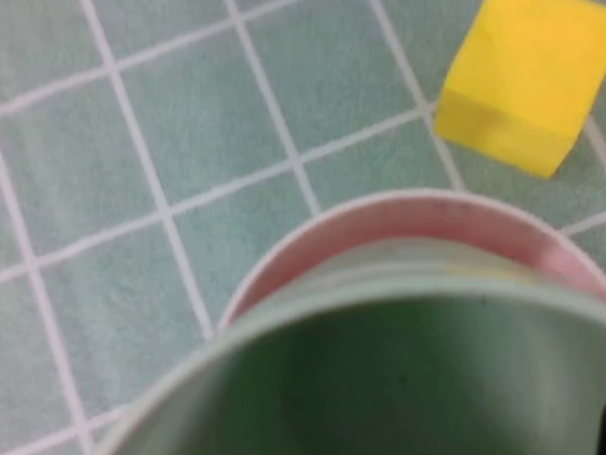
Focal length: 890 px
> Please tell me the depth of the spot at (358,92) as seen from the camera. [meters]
The camera is 0.269 meters from the spot at (358,92).
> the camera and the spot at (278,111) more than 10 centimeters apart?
yes
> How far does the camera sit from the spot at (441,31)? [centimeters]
The depth is 27.2 centimeters.
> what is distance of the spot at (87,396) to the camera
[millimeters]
252 millimeters from the camera.
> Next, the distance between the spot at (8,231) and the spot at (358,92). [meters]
I get 0.112 meters.
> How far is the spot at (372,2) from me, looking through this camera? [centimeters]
Estimated at 27.6 centimeters.
